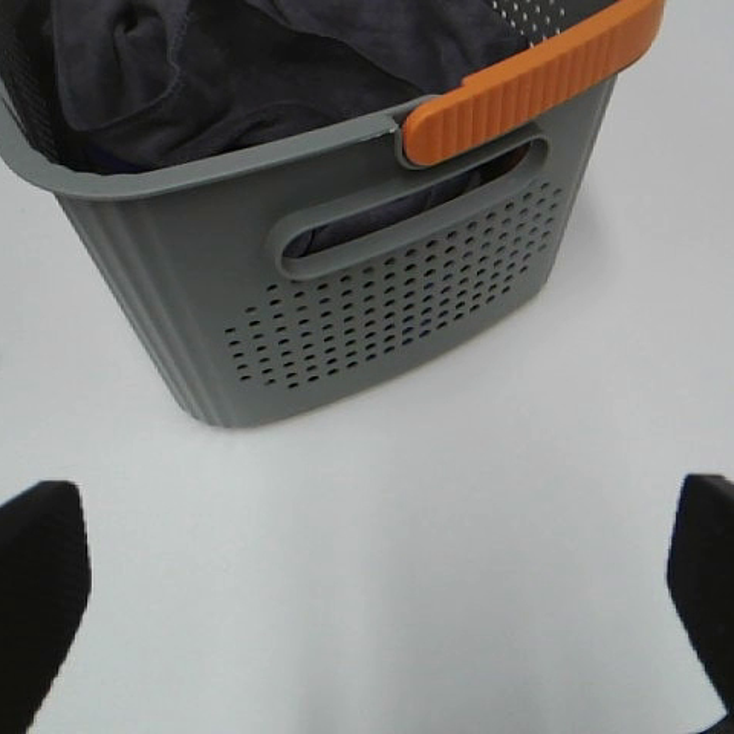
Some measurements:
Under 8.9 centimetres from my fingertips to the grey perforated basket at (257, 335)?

no

